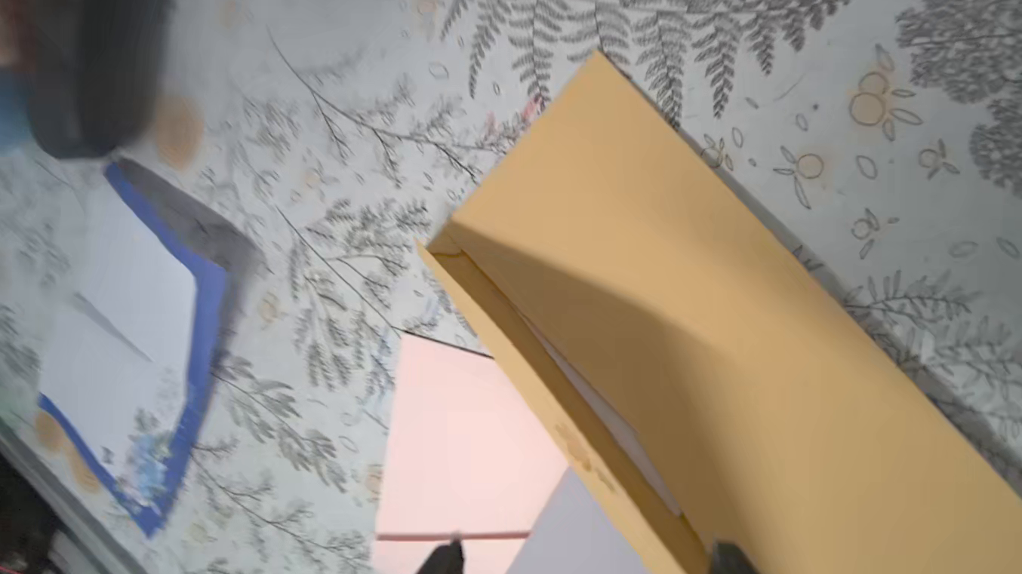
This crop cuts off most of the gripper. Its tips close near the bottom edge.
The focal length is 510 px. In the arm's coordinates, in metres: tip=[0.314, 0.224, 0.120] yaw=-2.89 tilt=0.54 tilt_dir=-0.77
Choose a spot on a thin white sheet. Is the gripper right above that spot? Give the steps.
Thin white sheet: at (620, 434)
Where the gripper would land: (664, 429)
Offset right in the image ≈ -0.017 m
Offset up in the image ≈ -0.004 m
Image right, in the arm's axes = (cos(yaw), sin(yaw)) = (cos(-2.89), sin(-2.89)) = (-0.969, -0.249)
Image up, in the arm's axes = (-sin(yaw), cos(yaw)) = (0.249, -0.969)
Move = offset right × image right + offset up × image up = -0.017 × (-0.969, -0.249) + (-0.004) × (0.249, -0.969) = (0.015, 0.008) m
Target = tip + move = (0.314, 0.224) + (0.015, 0.008) = (0.329, 0.232) m
Length of the move = √(0.015² + 0.008²) = 0.017 m
Lined up (within 0.02 m)? 0.017 < 0.02, so yes
